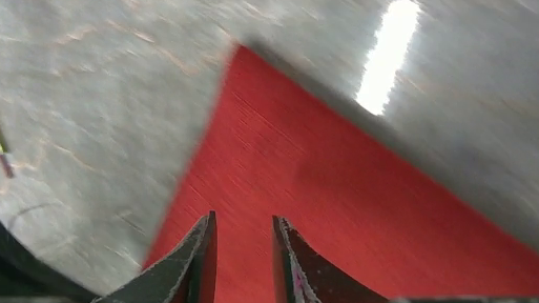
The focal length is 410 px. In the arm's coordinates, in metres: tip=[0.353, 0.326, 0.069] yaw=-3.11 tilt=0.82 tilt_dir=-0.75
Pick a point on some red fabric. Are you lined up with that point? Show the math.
Red fabric: pixel (277, 154)
Spot straight below the gripper: (315, 182)
Gap right in the image ≈ -0.020 m
Gap up in the image ≈ 0.010 m
Image right, in the arm's axes = (cos(yaw), sin(yaw)) = (cos(-3.11), sin(-3.11)) = (-1.000, -0.032)
Image up, in the arm's axes = (-sin(yaw), cos(yaw)) = (0.032, -1.000)
Move = gap right · image right + gap up · image up = -0.020 · (-1.000, -0.032) + 0.010 · (0.032, -1.000) = (0.020, -0.009) m
New position = tip + move = (0.353, 0.326) + (0.020, -0.009) = (0.373, 0.317) m
Length of the move = √(0.020² + (-0.009)²) = 0.022 m
Lined up (within 0.02 m)? 0.022 ≥ 0.02, so no
